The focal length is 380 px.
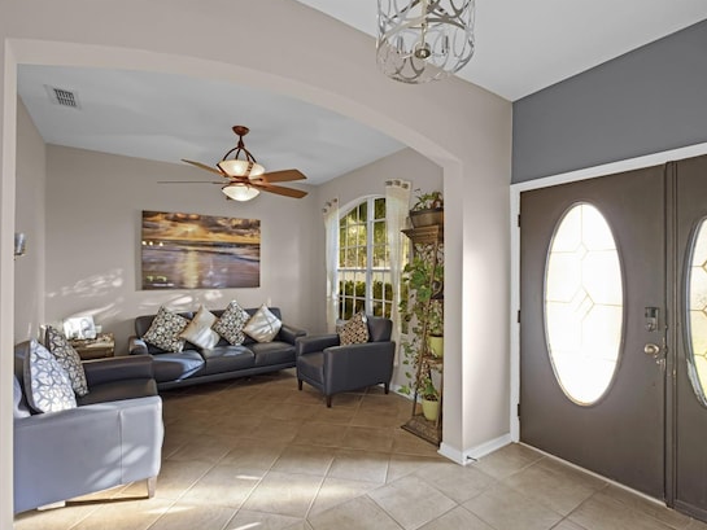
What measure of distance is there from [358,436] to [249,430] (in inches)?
38.3

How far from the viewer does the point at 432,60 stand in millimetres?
1330

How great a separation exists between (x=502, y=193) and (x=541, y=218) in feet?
1.18

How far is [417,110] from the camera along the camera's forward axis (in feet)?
8.39

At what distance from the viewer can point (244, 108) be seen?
3.27 m

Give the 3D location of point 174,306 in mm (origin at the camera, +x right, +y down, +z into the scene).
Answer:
(-2372, 551, 4981)

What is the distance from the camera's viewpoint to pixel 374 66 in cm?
234

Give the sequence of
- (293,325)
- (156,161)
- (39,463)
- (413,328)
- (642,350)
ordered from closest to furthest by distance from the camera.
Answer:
(39,463) < (642,350) < (413,328) < (156,161) < (293,325)

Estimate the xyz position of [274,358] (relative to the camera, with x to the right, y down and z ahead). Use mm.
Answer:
(-997, 1177, 4730)

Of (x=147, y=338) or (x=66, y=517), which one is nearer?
(x=66, y=517)

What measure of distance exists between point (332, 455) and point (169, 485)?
3.74 ft

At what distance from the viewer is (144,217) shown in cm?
480

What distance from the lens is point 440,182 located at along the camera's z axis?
12.7 feet

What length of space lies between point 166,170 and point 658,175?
515cm

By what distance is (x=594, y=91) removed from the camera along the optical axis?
2614 mm

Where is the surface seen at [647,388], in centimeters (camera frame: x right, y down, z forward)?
(185, 78, 236)

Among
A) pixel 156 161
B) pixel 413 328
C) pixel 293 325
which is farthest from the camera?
pixel 293 325

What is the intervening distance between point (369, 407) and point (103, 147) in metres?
4.24

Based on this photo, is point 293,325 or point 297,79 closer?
point 297,79

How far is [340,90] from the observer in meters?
2.20

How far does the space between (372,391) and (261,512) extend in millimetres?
2327

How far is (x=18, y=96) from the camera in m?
3.12

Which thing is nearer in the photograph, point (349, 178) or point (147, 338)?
point (147, 338)
